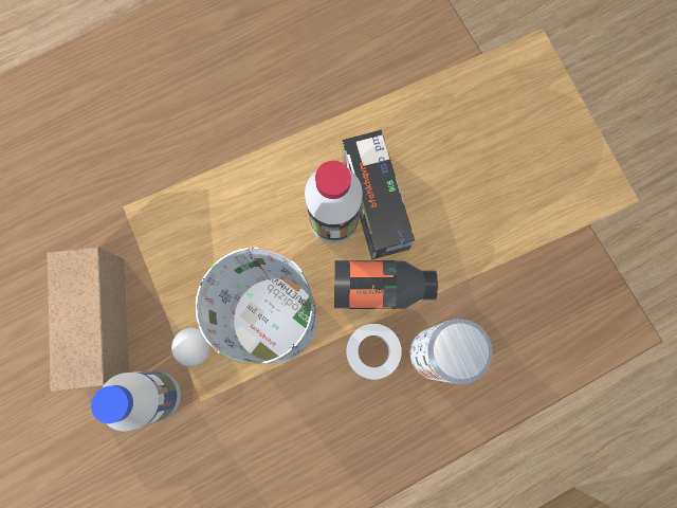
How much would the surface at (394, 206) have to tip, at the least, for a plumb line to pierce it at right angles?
0°.
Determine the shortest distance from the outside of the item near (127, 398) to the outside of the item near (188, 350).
1.8 centimetres.
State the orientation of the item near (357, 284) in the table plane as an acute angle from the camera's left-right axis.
0°.
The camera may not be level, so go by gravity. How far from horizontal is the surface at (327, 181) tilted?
0°.
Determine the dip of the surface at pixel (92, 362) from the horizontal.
0°.
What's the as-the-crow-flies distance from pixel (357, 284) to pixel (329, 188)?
12.2 centimetres.
